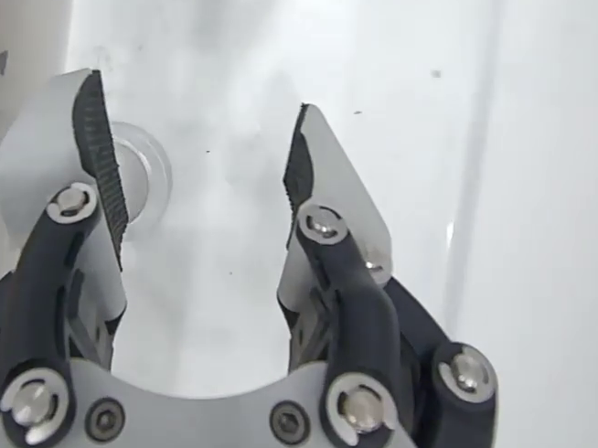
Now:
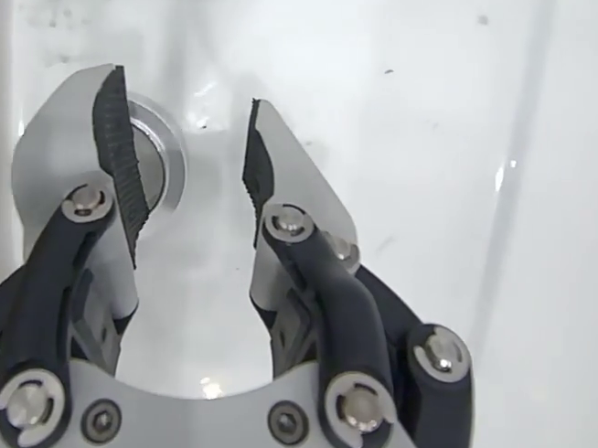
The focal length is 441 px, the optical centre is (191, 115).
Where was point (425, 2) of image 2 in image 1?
[388, 59]
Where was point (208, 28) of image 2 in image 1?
[214, 75]
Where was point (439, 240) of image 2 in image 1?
[406, 260]
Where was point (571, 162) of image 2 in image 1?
[524, 197]
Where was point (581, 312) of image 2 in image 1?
[545, 338]
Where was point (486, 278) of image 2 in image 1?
[451, 298]
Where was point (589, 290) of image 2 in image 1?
[551, 317]
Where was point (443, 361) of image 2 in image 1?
on the gripper
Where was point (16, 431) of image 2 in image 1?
on the gripper
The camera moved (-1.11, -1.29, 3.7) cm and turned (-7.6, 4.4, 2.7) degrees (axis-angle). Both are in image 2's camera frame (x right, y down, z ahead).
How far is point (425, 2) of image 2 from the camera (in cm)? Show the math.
Same point in image 1: (388, 59)
Lens distortion: small
Without the rotation = (388, 59) rotated by (7.6, -4.4, -2.7) degrees = (349, -8)
Disparity in x = 349 - 425 = -76 px
Pixels from centre = 349 - 191 = 158 px
Depth = (focal length * move right - pixels from centre * move ahead) / disparity = (441 * (-1.11) - 158 * 3.7) / (-76) = (-489.51 - 584.6) / (-76) = -1074.11 / (-76) = 14.1 cm
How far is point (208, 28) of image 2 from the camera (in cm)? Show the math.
Same point in image 1: (214, 75)
Lens distortion: small
Without the rotation = (214, 75) rotated by (7.6, -4.4, -2.7) degrees = (177, 15)
Disparity in x = 177 - 208 = -31 px
Pixels from centre = 177 - 191 = -14 px
Depth = (focal length * move right - pixels from centre * move ahead) / disparity = (441 * (-1.11) - (-14) * 3.7) / (-31) = (-489.51 - (-51.8)) / (-31) = -437.71 / (-31) = 14.1 cm
